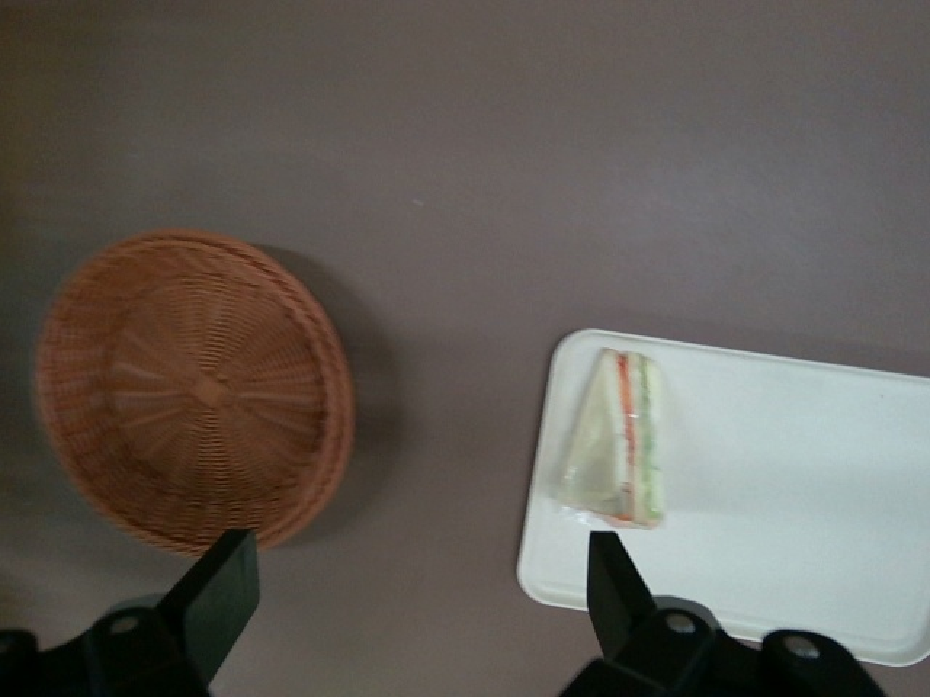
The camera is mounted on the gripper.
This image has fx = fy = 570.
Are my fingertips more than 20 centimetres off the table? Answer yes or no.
yes
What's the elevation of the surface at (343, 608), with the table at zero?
0.0 centimetres
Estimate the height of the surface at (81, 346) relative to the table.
2.9 centimetres
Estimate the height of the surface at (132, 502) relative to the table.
3.5 centimetres
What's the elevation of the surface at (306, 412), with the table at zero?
1.7 centimetres
